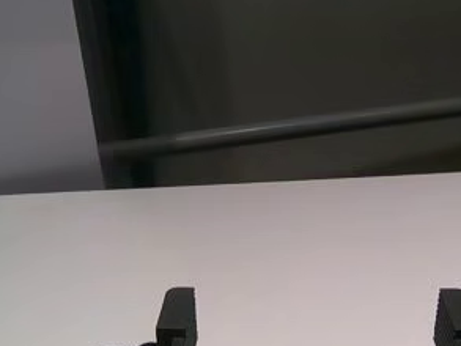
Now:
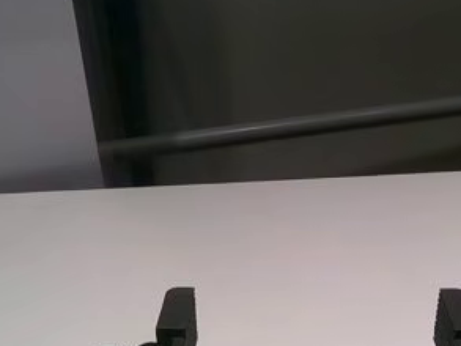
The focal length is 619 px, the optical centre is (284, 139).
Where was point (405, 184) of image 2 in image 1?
[407, 187]
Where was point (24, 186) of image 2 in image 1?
[24, 188]
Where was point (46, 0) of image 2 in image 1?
[46, 2]
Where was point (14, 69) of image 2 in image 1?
[15, 71]
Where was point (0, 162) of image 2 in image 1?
[1, 164]
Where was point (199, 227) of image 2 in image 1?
[198, 230]
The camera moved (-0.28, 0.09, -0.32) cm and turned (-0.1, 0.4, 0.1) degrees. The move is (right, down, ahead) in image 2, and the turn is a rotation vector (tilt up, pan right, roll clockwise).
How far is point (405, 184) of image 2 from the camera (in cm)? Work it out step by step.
In image 1: (407, 187)
Lens distortion: small
With the camera's turn undone = (407, 187) rotated by (0.1, -0.4, -0.1) degrees = (403, 186)
Parallax in x = 403 - 405 = -2 px, too small to triangulate
Depth by eye ≈ 46.8 cm
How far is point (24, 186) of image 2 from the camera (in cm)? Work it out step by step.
In image 1: (24, 188)
Lens distortion: small
With the camera's turn undone = (24, 188) rotated by (0.1, -0.4, -0.1) degrees = (19, 188)
Parallax in x = 19 - 24 = -5 px, too small to triangulate
Depth by eye ≈ 51.4 cm
